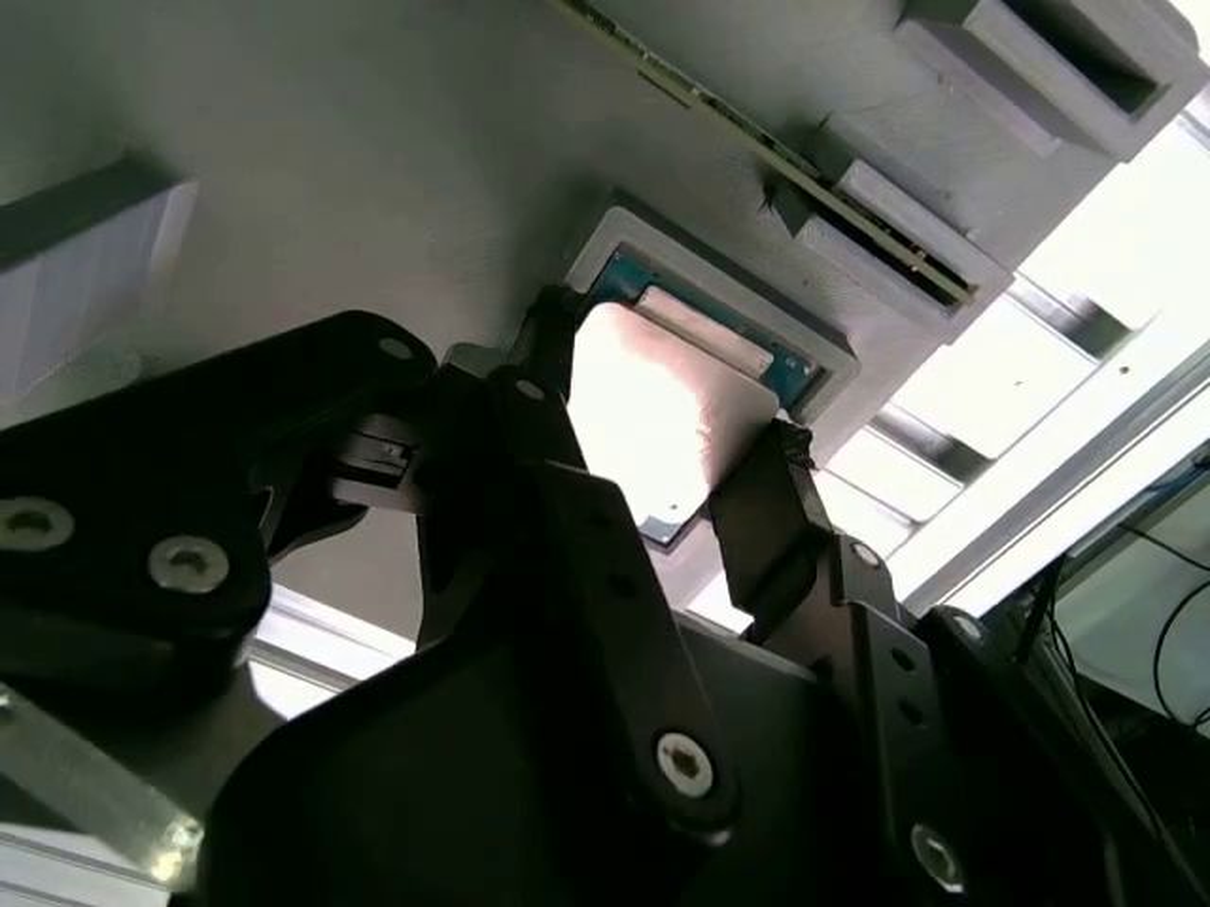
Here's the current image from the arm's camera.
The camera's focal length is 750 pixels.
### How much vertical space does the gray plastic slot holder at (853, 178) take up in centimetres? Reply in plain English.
The gray plastic slot holder at (853, 178) stands 2.8 centimetres high.

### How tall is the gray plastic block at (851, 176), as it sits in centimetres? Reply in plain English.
As it sits, the gray plastic block at (851, 176) is 2.6 centimetres tall.

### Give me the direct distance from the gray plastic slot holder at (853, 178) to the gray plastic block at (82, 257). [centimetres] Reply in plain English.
The gray plastic slot holder at (853, 178) and the gray plastic block at (82, 257) are 12.3 centimetres apart.

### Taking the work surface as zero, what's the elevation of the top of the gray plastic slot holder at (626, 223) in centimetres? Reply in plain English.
The top of the gray plastic slot holder at (626, 223) is 1.6 centimetres above the work surface.

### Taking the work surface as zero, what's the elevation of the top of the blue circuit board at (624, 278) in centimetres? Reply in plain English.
Measured up from the work surface, the highest point of the blue circuit board at (624, 278) is at 1.6 centimetres.

